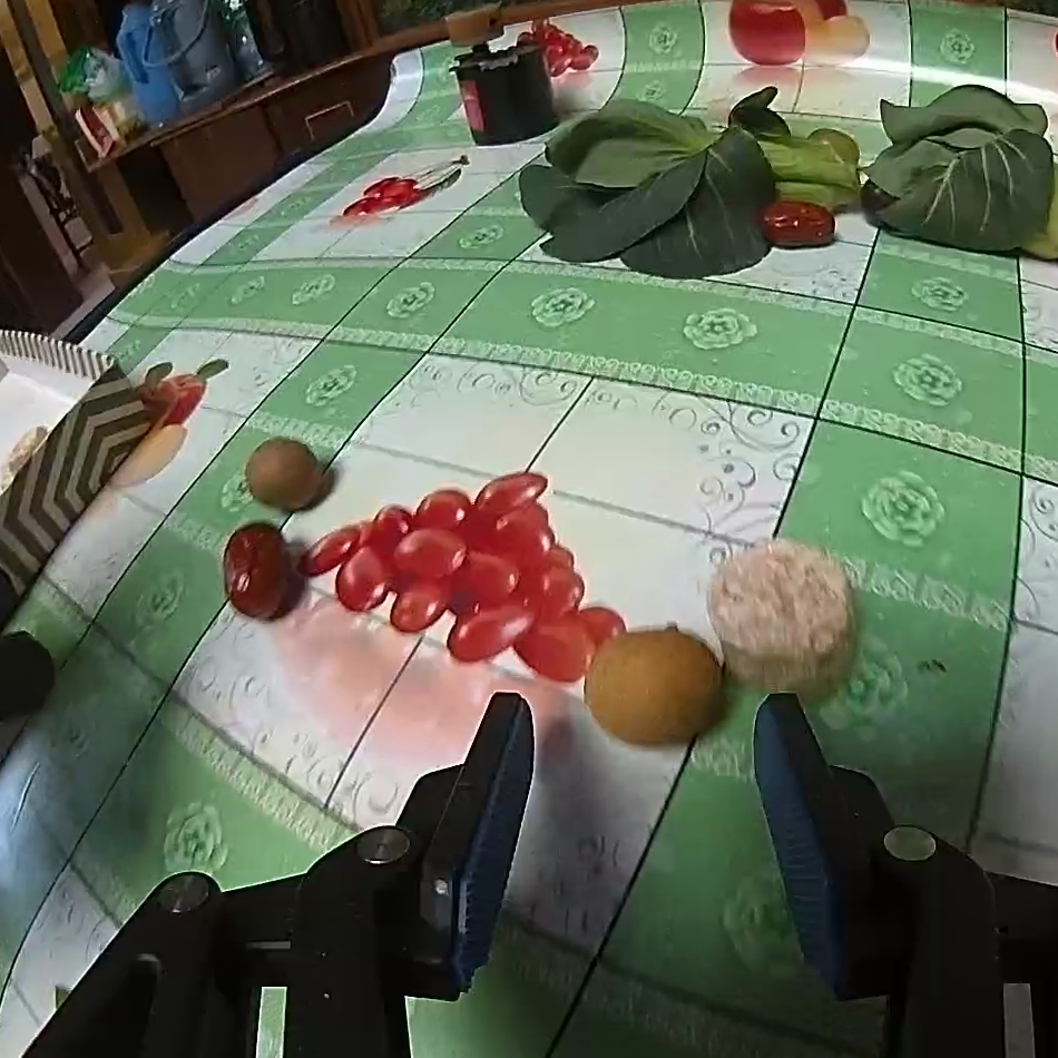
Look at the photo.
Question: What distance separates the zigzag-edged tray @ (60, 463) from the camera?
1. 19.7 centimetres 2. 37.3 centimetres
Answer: 1

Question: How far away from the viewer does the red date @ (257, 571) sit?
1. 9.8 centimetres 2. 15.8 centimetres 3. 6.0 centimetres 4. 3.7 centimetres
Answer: 2

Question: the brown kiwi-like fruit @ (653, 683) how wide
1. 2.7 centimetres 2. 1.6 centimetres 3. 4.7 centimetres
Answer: 1

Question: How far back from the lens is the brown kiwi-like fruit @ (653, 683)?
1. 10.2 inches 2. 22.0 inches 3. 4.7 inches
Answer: 3

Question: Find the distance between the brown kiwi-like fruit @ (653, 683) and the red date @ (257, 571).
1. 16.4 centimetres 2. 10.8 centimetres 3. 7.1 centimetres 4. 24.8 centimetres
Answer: 2

